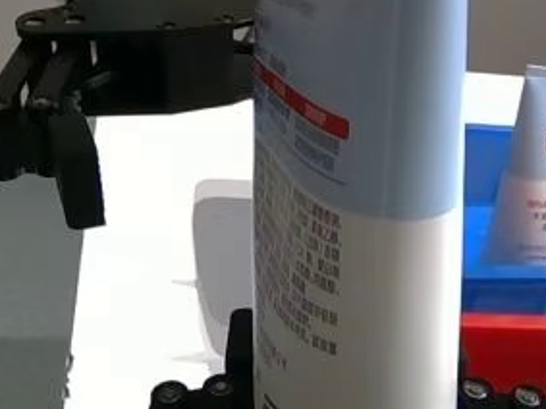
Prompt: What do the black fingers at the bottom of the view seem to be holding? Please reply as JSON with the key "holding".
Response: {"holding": "pale-blue and white container with printed text"}

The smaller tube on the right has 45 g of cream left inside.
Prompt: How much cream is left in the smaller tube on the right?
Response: 45 g

Prompt: Which has the larger depth value, the surface at (346, 159) or the surface at (188, 182)? Answer in a sentence.
Response: I think the surface at (188, 182).

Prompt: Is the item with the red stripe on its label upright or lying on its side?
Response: It is upright.

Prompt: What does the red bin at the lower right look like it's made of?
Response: Plastic, by the look of it

Prompt: What's the depth of the surface at (0, 220) in this frame (meters)? A rough figure will do. Tell me briefly.
Response: Around 1.44 metres.

Prompt: which of the surface at (514, 197) and the tall pale-blue squeeze tube near (363, 54) does the camera see from farther away
Answer in a sentence.
Response: The surface at (514, 197), it's more distant.

